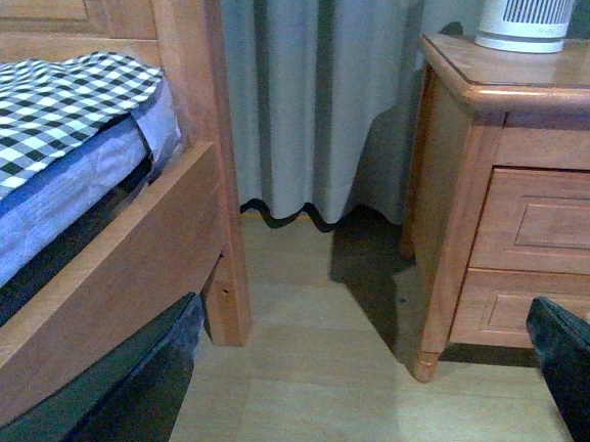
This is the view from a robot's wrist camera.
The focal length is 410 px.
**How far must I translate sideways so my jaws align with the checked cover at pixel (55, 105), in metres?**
It's 0.227 m left.

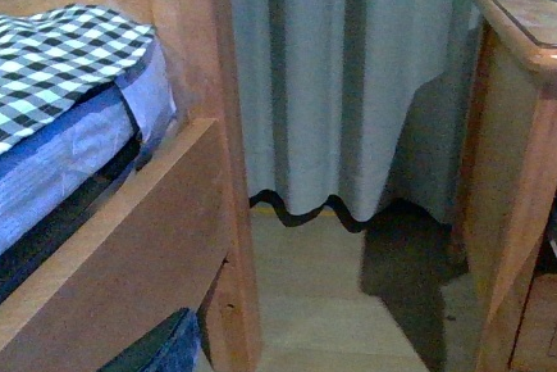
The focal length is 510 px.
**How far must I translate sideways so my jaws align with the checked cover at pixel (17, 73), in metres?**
It's 0.219 m left.

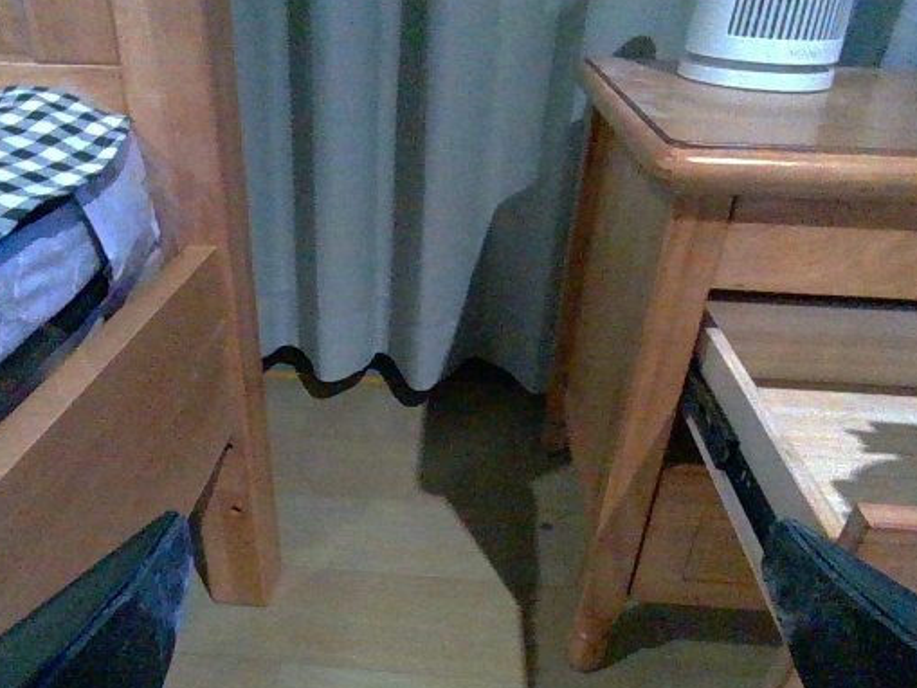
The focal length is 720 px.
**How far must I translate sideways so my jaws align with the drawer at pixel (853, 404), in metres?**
It's 0.269 m right.

